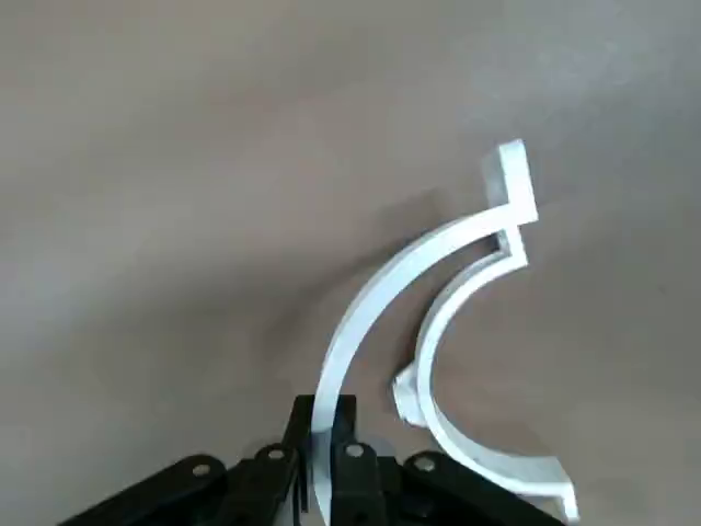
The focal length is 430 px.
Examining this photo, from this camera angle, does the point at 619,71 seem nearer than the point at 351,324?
No

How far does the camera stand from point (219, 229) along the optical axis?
0.721 ft

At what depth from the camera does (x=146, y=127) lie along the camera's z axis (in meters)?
0.22

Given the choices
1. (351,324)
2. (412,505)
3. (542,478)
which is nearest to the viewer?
(412,505)

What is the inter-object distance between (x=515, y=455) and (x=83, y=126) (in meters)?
0.29

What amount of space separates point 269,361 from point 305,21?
17.0 centimetres

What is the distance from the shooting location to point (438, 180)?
7.89 inches

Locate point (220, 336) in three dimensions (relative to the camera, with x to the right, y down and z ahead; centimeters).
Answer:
(-7.1, 3.9, 22.9)

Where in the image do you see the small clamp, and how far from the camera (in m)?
(420, 351), 0.197 m

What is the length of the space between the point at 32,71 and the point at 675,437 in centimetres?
37.4

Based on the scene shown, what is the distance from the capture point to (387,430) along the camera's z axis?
21.9cm

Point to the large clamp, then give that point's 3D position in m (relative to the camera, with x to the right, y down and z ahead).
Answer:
[385, 290], at (0.010, 0.008, 0.134)

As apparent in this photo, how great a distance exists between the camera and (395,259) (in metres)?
0.14

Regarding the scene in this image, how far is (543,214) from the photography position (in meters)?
0.20

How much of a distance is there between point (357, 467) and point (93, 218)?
203mm

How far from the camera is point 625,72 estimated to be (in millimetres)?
184

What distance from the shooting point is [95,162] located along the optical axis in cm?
22.2

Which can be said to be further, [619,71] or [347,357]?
[619,71]

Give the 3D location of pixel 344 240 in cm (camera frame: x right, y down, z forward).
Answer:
(-0.4, -1.2, 21.1)
